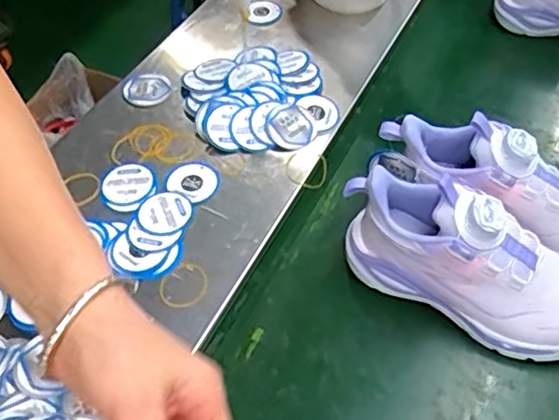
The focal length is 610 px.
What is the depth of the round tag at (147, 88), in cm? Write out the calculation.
Edges: (121, 90), (171, 90)
Actual span ≈ 5.3 cm
Span in pixels = 171 - 121 = 50 px
Distance from the camera = focal length × actual span / span in pixels = 610 × 5.3 / 50 = 64.7 cm
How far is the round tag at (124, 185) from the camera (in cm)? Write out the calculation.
Edges: (100, 186), (155, 186)
Actual span ≈ 5.1 cm
Span in pixels = 155 - 100 = 55 px
Distance from the camera = focal length × actual span / span in pixels = 610 × 5.1 / 55 = 56.6 cm
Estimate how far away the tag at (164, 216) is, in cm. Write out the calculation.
Edges: (136, 214), (192, 214)
Actual span ≈ 4.9 cm
Span in pixels = 192 - 136 = 56 px
Distance from the camera = focal length × actual span / span in pixels = 610 × 4.9 / 56 = 53.4 cm
